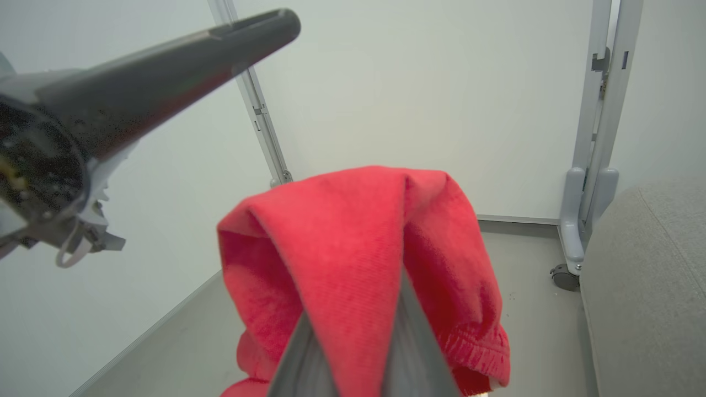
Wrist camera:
- Which one is more in the foreground, the spot at (162, 242) or the spot at (62, 286)?
= spot at (62, 286)
- Which one is more in the foreground, the spot at (629, 157) or the spot at (490, 194)?
= spot at (629, 157)
- Which one is more in the foreground, the spot at (393, 144) or the spot at (632, 27)?
= spot at (632, 27)
- How much distance separates the camera from the spot at (424, 30)? [mm] Just the number.
= 674
- Give the 3D distance separating the spot at (162, 242) and the spot at (632, 27). [mm] Just the number.
= 1190
- From the spot at (490, 194), how far is the spot at (424, 30)? [mm] Just the number.
= 490
